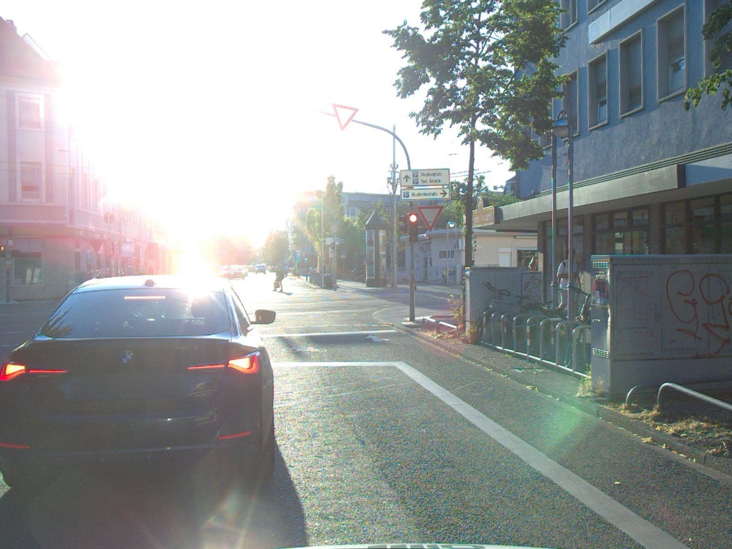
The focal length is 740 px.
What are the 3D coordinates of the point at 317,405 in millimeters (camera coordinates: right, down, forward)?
(-546, 1410, 8382)

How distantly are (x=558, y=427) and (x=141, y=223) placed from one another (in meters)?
63.4

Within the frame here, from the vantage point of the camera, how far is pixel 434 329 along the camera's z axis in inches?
732

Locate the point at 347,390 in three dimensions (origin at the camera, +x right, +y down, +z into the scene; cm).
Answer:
(-24, 143, 963)

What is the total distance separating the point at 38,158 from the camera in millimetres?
40328

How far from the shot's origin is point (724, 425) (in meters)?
6.68

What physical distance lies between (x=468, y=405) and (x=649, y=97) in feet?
37.9

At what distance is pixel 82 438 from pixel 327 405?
432 centimetres

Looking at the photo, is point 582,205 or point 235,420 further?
point 582,205

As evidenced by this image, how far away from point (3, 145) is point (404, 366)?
3472 cm

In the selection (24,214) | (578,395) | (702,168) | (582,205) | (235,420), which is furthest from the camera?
(24,214)

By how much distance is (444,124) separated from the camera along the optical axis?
52.0ft

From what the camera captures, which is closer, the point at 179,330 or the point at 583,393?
the point at 179,330

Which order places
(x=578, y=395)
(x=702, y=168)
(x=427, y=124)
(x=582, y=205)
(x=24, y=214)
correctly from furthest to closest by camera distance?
(x=24, y=214), (x=582, y=205), (x=427, y=124), (x=702, y=168), (x=578, y=395)

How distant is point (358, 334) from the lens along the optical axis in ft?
59.0

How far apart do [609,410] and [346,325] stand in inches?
516

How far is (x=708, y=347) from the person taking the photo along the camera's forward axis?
352 inches

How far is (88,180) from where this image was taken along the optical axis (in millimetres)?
46224

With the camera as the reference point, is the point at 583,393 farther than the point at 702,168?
No

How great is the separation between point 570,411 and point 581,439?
133 centimetres

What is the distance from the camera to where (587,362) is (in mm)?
10927

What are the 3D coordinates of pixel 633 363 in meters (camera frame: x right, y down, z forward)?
(3.21, 1.01, 8.77)

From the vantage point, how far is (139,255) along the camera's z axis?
64.2 meters
